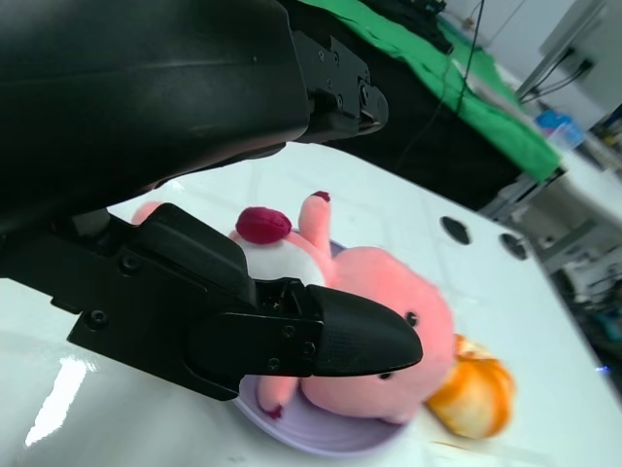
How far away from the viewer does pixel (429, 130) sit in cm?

85.3 cm

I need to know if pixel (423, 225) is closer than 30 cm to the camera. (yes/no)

no

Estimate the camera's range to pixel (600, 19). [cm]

113.9 cm

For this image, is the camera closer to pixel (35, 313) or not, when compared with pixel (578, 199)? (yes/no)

yes

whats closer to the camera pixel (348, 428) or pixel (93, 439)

pixel (93, 439)

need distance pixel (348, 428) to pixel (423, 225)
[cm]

35.5 cm

